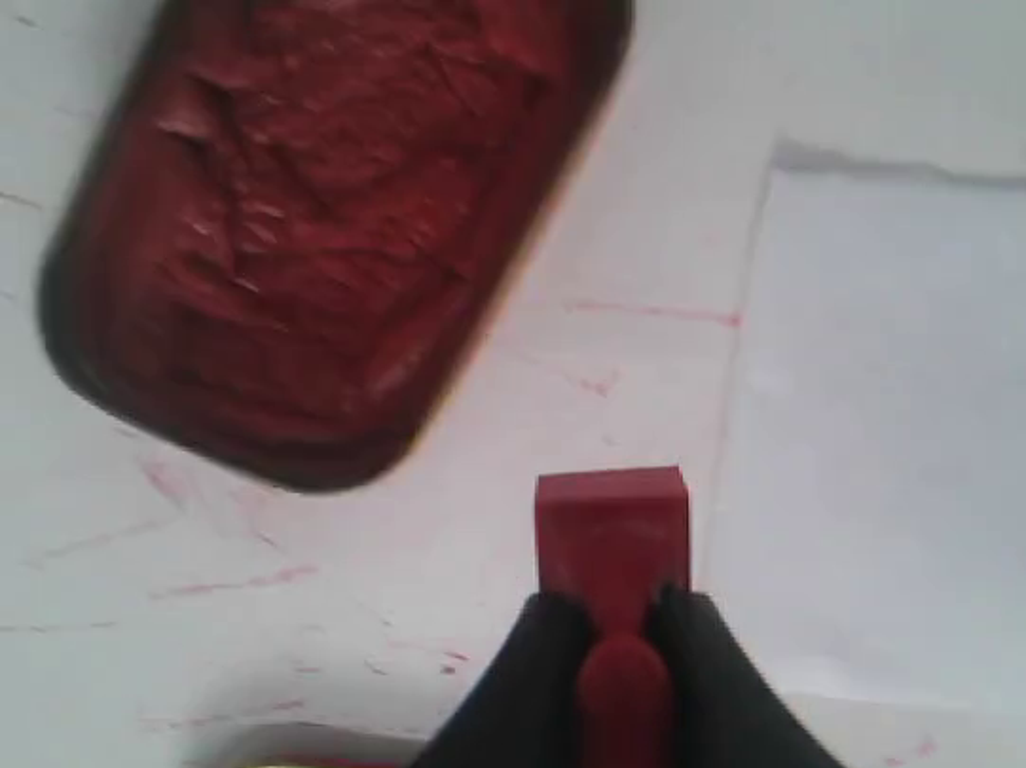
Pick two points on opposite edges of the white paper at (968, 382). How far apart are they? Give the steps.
Actual size ≈ 12.7 cm
Opposite edges: (939, 702), (986, 186)
Size in pixels = √((986 − 939)² + (702 − 186)²) = 518 px
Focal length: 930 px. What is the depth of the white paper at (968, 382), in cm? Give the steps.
Depth = focal length × actual size ÷ size in pixels = 930 × 12.7 ÷ 518 = 22.8 cm
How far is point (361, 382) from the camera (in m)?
0.208
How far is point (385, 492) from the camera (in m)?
0.225
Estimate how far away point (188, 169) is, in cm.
19.4
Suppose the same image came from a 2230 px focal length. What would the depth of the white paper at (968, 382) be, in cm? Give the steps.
Depth = focal length × actual size ÷ size in pixels = 2230 × 12.7 ÷ 518 = 54.7 cm
